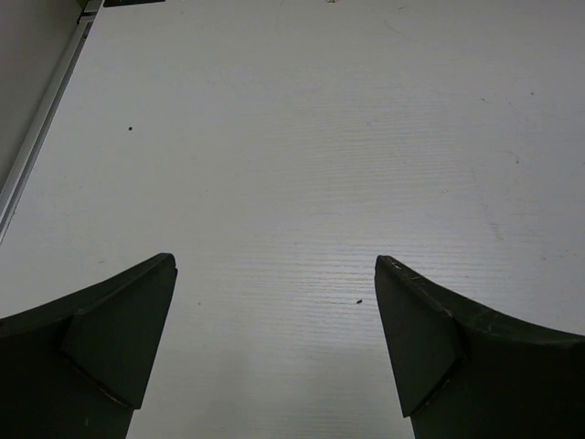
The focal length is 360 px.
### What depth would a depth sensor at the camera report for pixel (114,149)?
31.1 cm

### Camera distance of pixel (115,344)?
10.1 cm

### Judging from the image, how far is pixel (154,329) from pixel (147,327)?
0.6 cm

